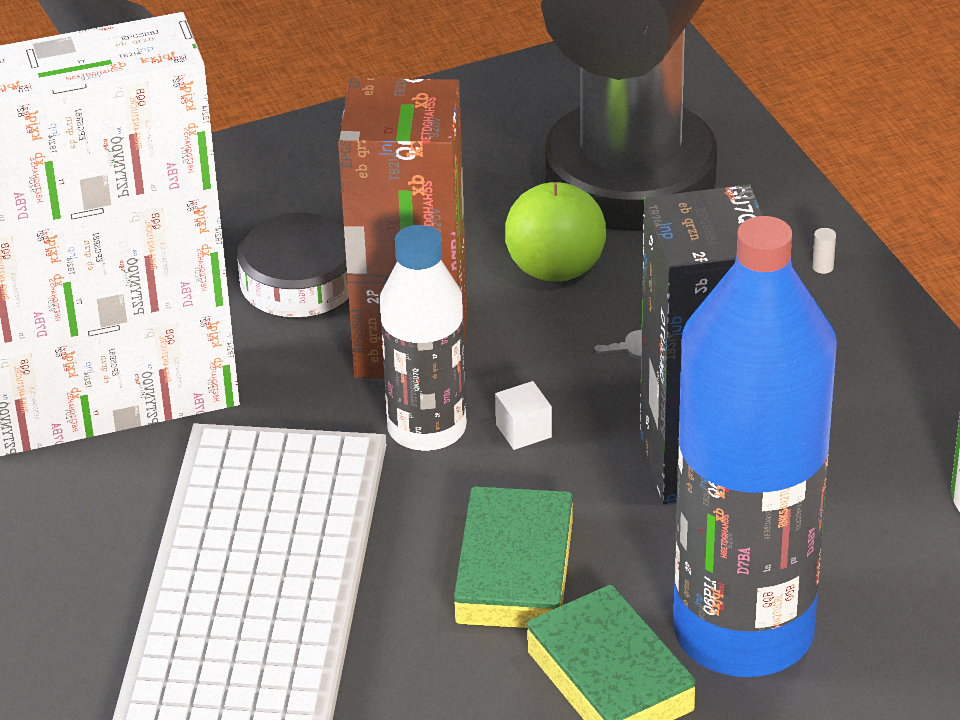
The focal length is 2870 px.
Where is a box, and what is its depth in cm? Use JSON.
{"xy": [397, 191], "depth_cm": 186.5}
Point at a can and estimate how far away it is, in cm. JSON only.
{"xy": [294, 265], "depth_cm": 201.2}
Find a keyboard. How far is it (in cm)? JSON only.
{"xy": [255, 577], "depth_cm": 180.5}
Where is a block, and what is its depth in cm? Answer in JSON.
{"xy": [523, 415], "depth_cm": 189.9}
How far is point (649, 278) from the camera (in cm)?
181.1
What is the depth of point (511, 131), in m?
2.185
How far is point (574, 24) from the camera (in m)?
1.998
